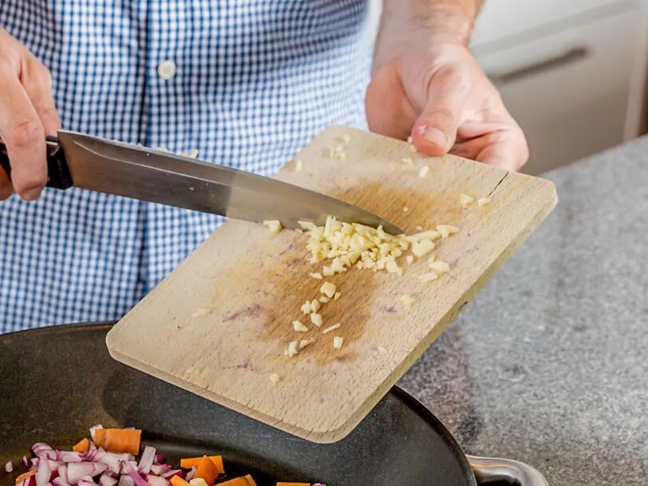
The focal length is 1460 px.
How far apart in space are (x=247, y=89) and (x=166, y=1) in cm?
11

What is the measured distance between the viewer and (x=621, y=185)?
1.21m

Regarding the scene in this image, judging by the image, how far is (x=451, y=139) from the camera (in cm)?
96

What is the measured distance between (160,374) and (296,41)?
19.1 inches

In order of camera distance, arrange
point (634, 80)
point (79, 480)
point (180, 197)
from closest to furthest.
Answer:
point (79, 480)
point (180, 197)
point (634, 80)

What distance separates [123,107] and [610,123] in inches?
71.3

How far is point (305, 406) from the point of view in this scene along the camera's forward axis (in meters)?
0.78

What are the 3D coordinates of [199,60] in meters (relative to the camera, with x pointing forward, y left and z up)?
(1.17, 0.10, 0.15)

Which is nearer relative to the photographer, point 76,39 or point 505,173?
point 505,173

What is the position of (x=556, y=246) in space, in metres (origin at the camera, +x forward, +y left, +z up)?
(1.11, -0.17, 0.00)

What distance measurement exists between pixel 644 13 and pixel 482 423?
2032 mm

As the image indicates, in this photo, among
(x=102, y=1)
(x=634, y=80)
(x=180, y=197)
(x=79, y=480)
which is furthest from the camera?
(x=634, y=80)

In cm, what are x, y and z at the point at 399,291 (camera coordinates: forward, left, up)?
(86, -4, -3)

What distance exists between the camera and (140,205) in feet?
3.78

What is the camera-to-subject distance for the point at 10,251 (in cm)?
117

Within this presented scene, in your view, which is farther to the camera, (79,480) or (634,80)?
(634,80)

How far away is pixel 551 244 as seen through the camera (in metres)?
1.11

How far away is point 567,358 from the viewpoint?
3.15 ft

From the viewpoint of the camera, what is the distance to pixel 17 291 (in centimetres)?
118

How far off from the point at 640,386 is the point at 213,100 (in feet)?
1.42

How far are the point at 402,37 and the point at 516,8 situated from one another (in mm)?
1460

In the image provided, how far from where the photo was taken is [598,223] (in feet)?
3.75
